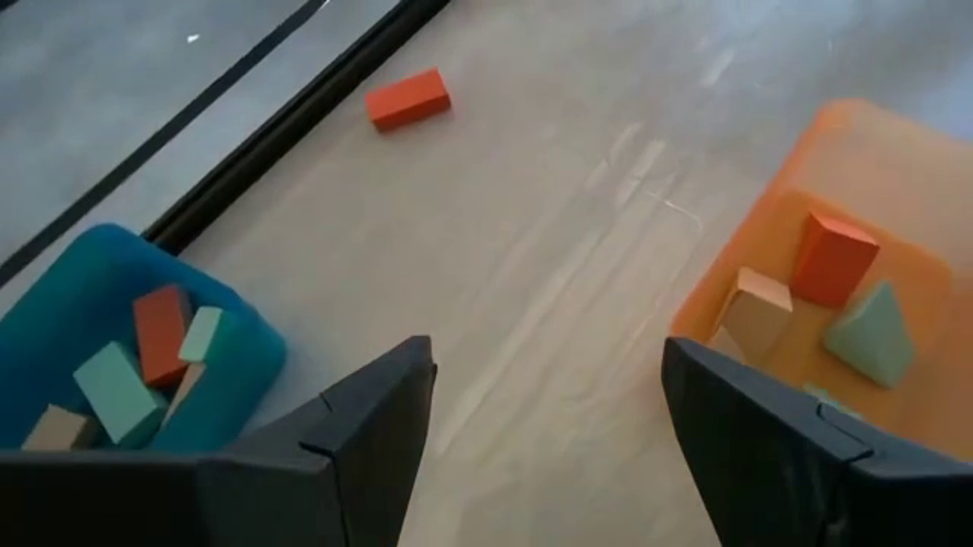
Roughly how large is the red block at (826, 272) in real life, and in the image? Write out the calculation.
Actual size ≈ 4.8 cm
Edge pixels: (814, 303), (846, 224)
Size in the image = √((846 - 814)² + (303 - 224)²) = 85 px
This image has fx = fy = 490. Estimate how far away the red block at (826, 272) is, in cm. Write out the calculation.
Depth = focal length × actual size / size in the image = 490 × 4.8 / 85 = 27.7 cm
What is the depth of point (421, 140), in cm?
37.0
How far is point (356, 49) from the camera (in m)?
0.40
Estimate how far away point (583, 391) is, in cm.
28.4
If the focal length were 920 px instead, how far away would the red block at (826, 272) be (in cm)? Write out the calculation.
Depth = focal length × actual size / size in the image = 920 × 4.8 / 85 = 52.0 cm
